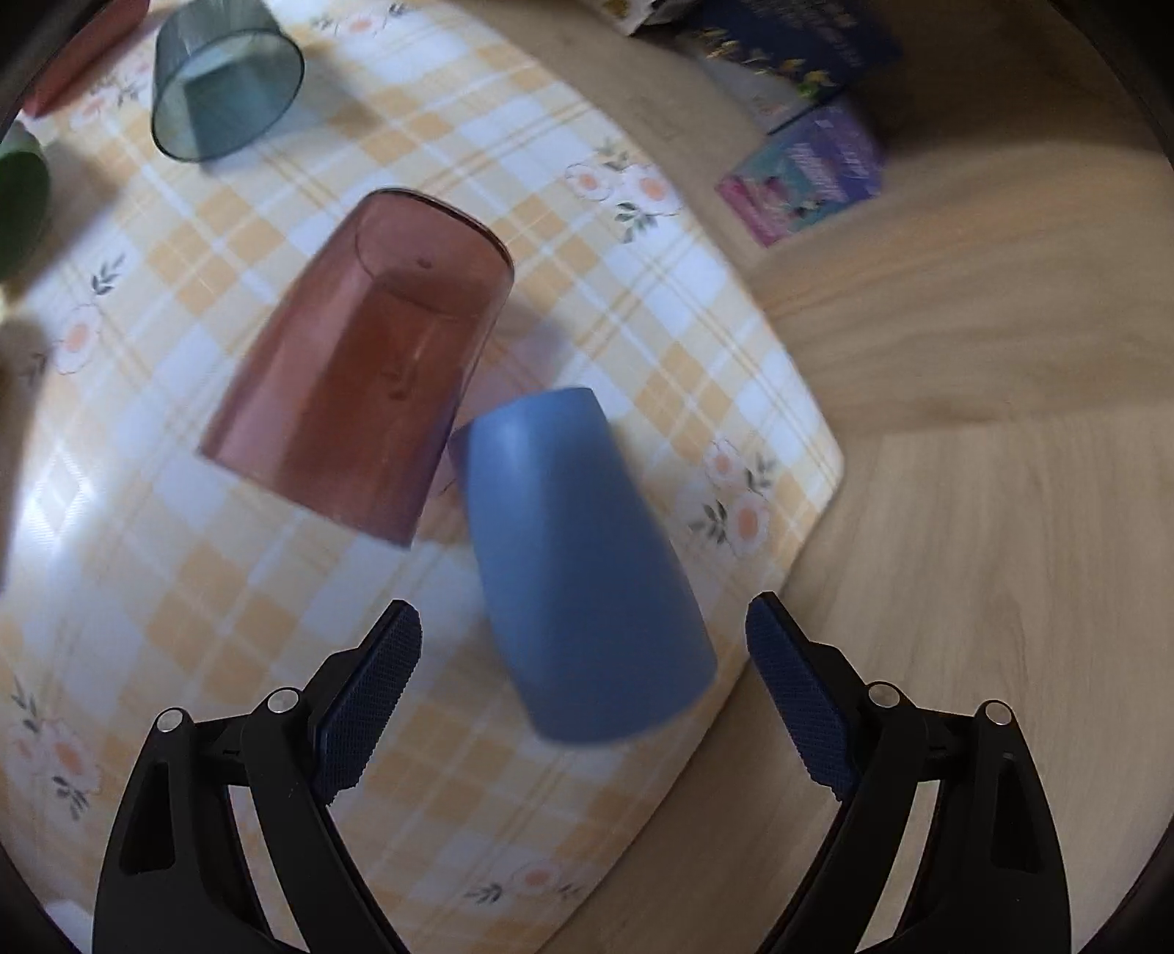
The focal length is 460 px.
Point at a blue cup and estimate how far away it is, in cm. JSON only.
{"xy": [580, 566], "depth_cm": 12.3}
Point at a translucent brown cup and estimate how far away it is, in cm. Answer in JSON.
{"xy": [360, 368], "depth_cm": 9.4}
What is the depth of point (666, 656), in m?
0.125
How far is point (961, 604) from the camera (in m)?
0.155
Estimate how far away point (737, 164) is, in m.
0.303
